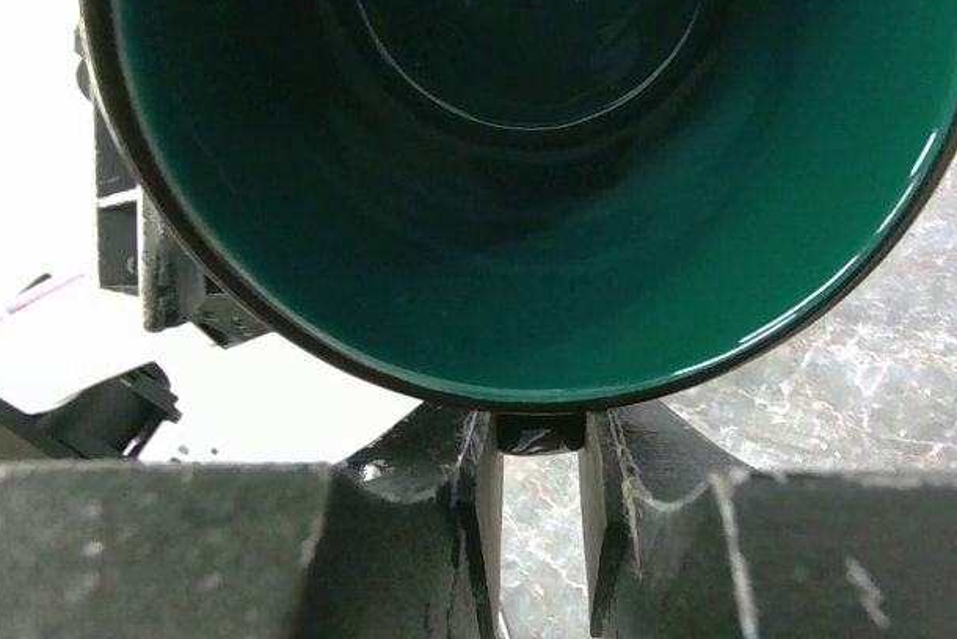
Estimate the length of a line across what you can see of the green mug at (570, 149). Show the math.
True size ≈ 9.8 cm
Edges: (121, 149), (956, 149)
Size in pixels = 956 - 121 = 835 px
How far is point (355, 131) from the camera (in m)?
0.117
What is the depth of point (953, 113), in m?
0.083
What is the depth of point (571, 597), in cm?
56.0
